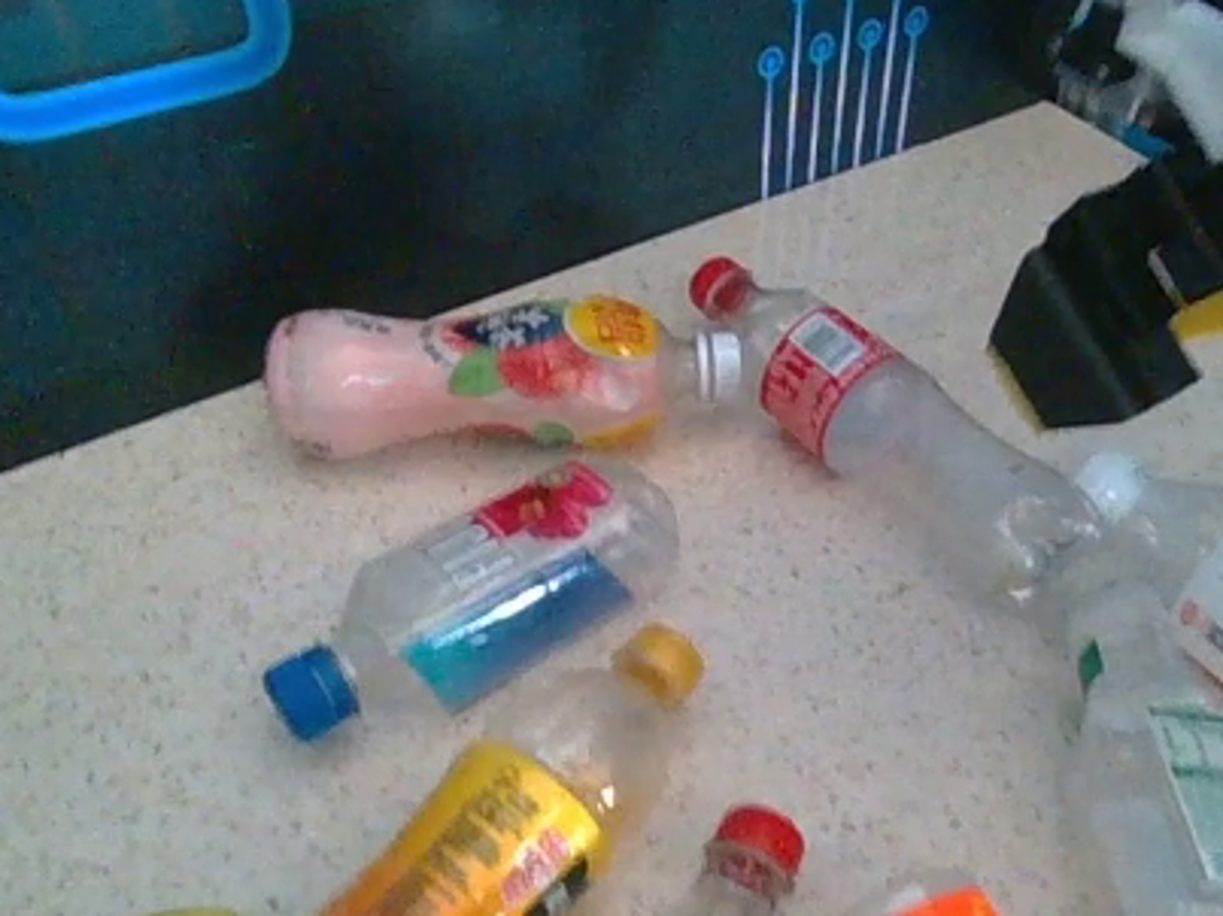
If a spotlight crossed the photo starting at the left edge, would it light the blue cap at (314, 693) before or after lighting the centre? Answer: Before.
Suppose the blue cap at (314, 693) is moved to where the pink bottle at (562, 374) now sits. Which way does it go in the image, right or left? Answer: Right.
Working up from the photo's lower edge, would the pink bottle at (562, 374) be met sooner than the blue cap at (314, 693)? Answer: No.
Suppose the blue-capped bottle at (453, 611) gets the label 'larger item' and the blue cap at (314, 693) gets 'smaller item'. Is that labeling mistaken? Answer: No.
